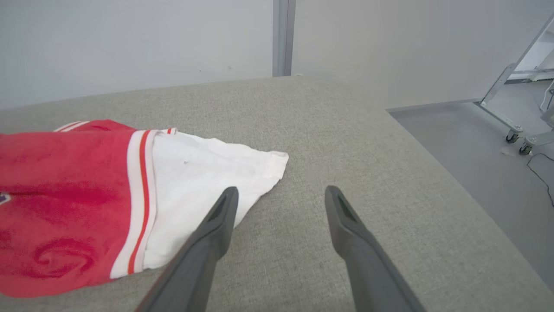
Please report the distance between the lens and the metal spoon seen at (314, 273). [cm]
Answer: No metal spoon in this image.
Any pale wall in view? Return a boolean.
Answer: True
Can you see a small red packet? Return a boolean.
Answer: False
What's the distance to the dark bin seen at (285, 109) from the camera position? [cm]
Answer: No dark bin in view.
